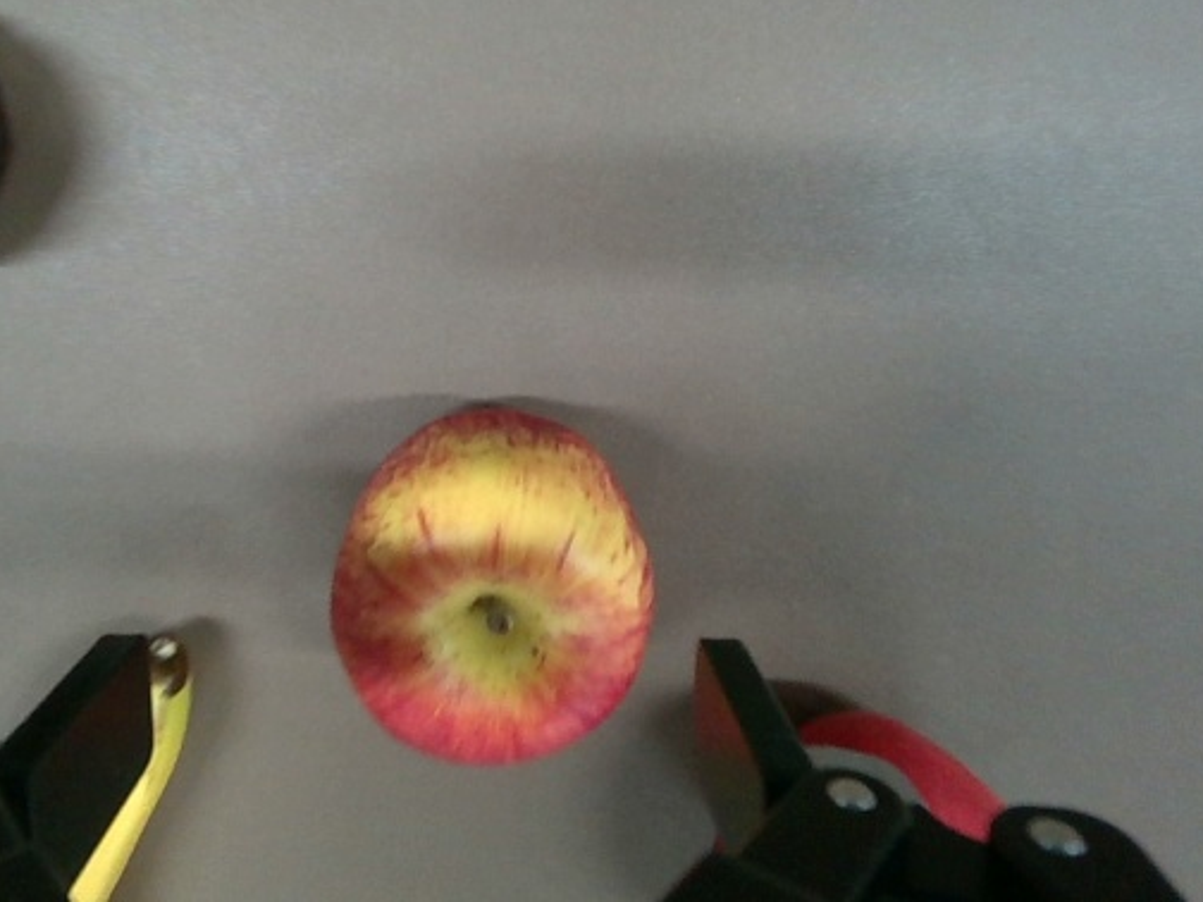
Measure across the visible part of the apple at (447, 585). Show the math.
Actual size: about 6.6 cm
Edges: (332, 585), (652, 585)
Size in pixels = 652 - 332 = 320 px
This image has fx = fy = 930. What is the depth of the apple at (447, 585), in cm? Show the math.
Distance = focal length * actual size / size in pixels = 930 * 6.6 / 320 = 19.2 cm
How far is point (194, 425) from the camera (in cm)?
24.4
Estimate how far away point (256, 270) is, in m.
0.237
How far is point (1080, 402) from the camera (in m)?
0.242
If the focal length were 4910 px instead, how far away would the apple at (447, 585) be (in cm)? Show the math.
Distance = focal length * actual size / size in pixels = 4910 * 6.6 / 320 = 101.3 cm
